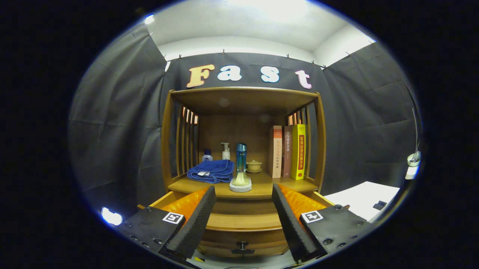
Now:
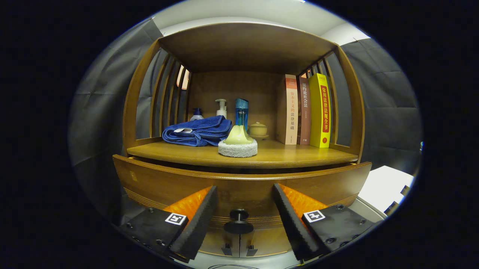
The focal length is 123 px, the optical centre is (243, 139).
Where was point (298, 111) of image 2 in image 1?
[282, 154]
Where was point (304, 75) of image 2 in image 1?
[290, 118]
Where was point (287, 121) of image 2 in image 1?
[273, 162]
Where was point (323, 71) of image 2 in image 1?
[303, 118]
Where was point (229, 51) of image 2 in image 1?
[230, 105]
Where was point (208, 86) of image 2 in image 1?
[214, 129]
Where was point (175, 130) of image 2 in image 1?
[198, 173]
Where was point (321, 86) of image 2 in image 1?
[299, 135]
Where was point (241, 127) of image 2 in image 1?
[241, 173]
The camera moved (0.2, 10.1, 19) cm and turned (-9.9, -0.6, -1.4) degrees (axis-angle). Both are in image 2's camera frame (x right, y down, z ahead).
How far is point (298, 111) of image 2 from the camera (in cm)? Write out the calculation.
In image 1: (282, 154)
Lens distortion: too large to triangulate
Estimated depth ≈ 39.6 cm
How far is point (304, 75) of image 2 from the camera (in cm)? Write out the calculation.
In image 1: (290, 118)
Lens distortion: too large to triangulate
Estimated depth ≈ 49.1 cm
